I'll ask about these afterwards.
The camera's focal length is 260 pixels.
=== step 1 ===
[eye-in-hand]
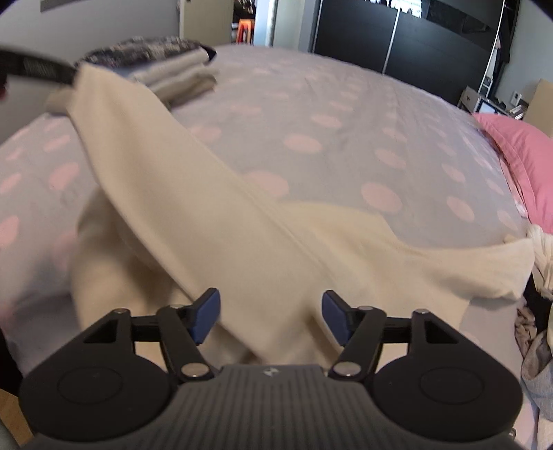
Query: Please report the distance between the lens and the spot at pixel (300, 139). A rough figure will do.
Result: 48 centimeters
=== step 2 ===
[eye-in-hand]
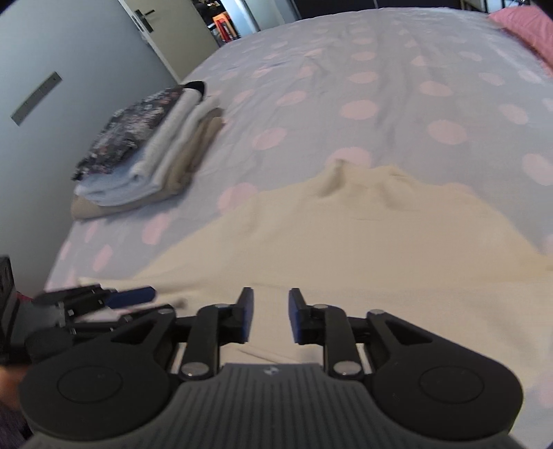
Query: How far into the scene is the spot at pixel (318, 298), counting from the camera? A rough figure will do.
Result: 28 centimeters
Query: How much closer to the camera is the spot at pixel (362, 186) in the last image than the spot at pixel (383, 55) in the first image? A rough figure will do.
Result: 143 centimeters
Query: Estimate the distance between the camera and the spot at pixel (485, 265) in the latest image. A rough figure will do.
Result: 22 centimeters
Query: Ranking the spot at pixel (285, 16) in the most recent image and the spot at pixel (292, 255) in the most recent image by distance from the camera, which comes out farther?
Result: the spot at pixel (285, 16) in the most recent image
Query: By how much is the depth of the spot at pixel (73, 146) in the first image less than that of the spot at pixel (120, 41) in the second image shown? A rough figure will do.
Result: 87 centimeters
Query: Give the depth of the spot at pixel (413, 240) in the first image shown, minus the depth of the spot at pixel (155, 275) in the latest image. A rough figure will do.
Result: -7 centimeters
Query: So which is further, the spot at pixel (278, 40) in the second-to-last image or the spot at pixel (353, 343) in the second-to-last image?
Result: the spot at pixel (278, 40) in the second-to-last image
